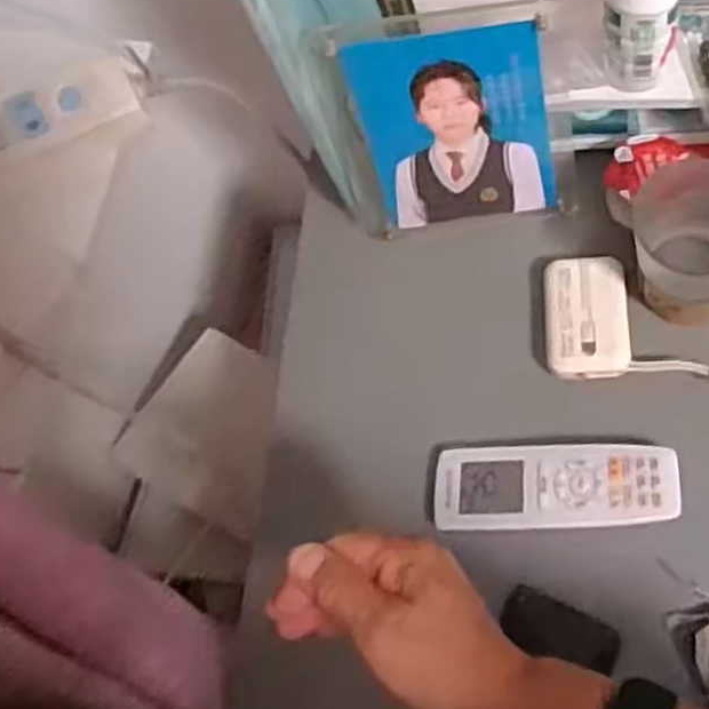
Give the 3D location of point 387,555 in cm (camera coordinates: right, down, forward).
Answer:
(2.0, 9.1, 44.5)

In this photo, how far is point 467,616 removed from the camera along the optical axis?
41.9 cm

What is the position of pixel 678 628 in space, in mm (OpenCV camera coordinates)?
(203, 169, 555)

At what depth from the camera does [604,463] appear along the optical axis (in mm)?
585

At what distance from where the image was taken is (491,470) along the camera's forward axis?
0.612 metres

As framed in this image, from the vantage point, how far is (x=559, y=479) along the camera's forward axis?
592 millimetres

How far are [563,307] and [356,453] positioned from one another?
0.179 metres

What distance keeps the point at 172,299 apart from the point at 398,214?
1.235 ft

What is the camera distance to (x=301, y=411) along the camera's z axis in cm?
66.9

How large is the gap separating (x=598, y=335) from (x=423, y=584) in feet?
0.833

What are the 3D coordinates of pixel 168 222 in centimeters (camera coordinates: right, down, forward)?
(-17.9, -14.0, 95.7)

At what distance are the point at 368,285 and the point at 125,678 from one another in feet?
1.008

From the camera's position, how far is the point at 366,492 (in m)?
0.659

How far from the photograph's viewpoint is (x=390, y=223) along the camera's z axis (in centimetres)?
68.6

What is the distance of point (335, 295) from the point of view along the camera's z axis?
2.241ft

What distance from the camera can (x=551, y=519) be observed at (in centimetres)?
58.5

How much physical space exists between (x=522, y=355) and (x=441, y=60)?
0.762ft
